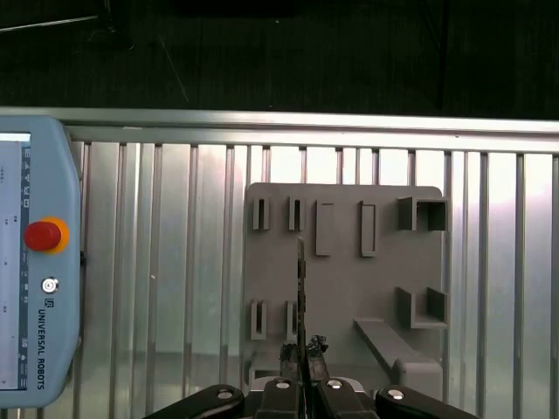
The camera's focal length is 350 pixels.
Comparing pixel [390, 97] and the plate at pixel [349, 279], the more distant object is pixel [390, 97].
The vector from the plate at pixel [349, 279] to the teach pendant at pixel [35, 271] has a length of 31.9 centimeters.
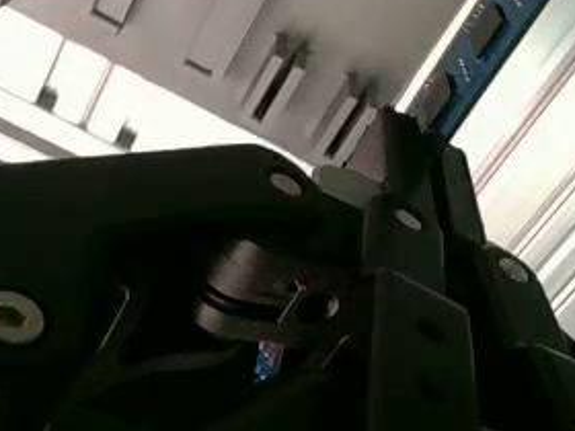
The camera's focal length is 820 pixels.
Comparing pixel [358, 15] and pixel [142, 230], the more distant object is pixel [358, 15].
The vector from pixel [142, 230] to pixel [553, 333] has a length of 6.4 centimeters.
